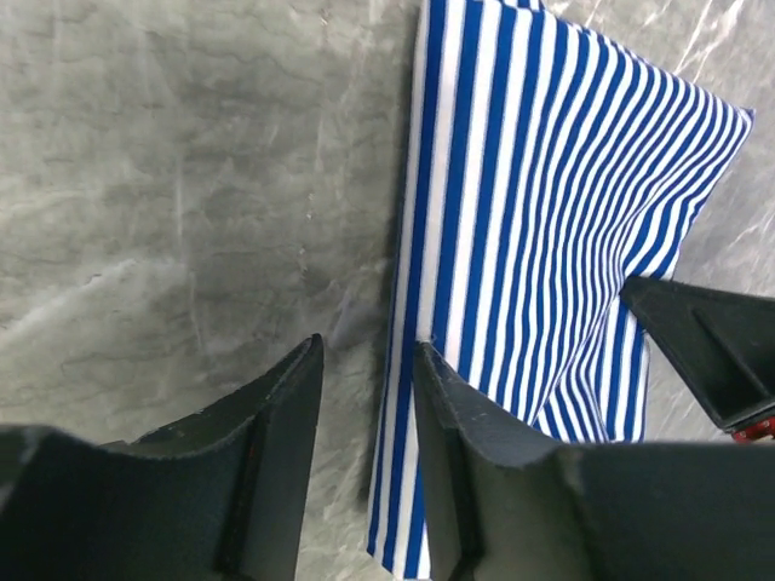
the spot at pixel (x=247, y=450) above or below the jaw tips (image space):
below
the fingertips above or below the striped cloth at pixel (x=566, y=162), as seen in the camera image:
below
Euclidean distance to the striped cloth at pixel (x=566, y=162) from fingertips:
10.6 cm
